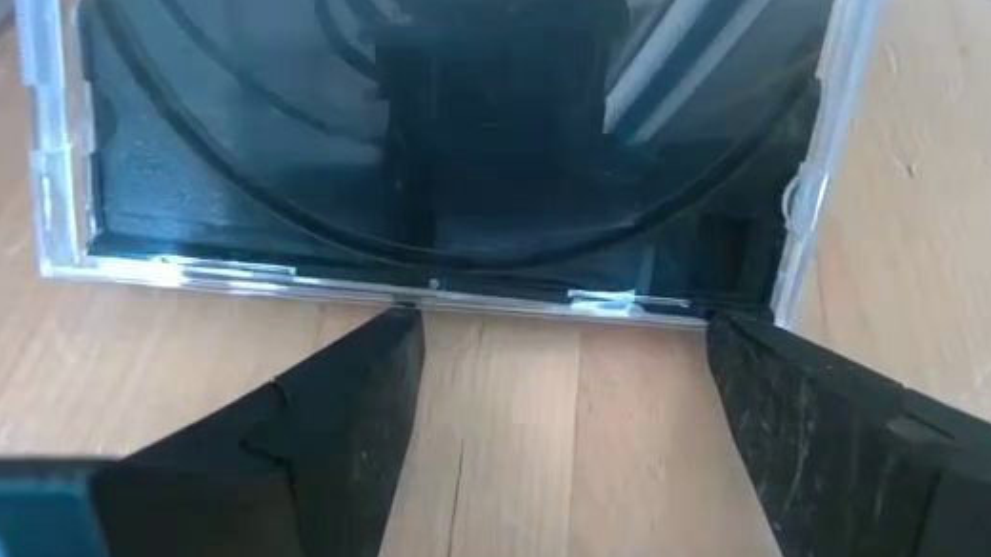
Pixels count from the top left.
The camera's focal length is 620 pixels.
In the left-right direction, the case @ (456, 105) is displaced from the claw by two centimetres left.
